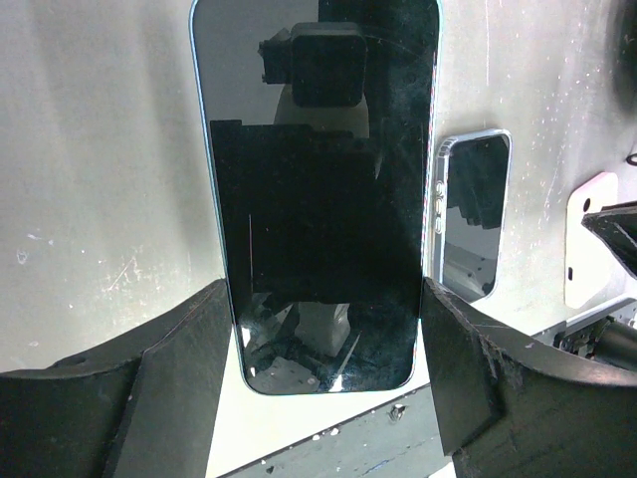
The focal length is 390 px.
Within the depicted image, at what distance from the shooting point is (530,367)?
6.8 centimetres

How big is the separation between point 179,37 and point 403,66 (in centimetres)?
12.3

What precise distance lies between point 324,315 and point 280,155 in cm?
5.9

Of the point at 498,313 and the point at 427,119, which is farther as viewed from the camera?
the point at 498,313

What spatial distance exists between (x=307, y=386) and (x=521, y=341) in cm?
9.2

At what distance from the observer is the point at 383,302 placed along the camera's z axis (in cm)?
14.1

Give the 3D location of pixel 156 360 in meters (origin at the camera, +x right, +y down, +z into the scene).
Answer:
(-0.035, 0.026, 0.081)

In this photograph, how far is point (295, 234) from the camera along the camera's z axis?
0.422 feet

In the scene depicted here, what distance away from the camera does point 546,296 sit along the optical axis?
0.432 metres

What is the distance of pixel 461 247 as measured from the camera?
31.7 cm

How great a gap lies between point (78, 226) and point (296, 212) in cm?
12.0

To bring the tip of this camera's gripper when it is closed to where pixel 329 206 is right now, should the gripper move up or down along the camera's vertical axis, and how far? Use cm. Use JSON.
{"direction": "up", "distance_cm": 3.0}

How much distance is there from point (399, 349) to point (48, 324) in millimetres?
167

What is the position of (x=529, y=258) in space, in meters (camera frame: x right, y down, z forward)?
(0.208, 0.019, 0.391)

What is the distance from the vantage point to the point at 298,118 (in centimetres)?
11.5

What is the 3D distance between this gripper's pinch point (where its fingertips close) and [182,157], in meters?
0.106

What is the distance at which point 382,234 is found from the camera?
13.1 centimetres

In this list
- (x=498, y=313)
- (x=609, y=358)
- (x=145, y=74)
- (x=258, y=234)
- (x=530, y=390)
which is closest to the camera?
(x=530, y=390)

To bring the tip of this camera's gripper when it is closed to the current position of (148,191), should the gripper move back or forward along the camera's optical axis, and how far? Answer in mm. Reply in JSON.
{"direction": "forward", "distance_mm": 44}

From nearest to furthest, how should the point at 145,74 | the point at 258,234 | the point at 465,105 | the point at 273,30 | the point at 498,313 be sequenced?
1. the point at 273,30
2. the point at 258,234
3. the point at 145,74
4. the point at 465,105
5. the point at 498,313

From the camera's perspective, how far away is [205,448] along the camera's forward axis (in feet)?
0.369

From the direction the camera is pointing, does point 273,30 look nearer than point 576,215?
Yes

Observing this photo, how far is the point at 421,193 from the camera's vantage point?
126mm

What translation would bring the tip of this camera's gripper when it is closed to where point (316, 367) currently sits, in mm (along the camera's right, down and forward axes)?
(-4, 31, 1)

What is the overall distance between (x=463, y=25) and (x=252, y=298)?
0.800 ft

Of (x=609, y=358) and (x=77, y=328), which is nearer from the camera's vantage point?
(x=77, y=328)

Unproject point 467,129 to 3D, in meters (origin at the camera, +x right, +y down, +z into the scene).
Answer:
(0.110, -0.084, 0.295)
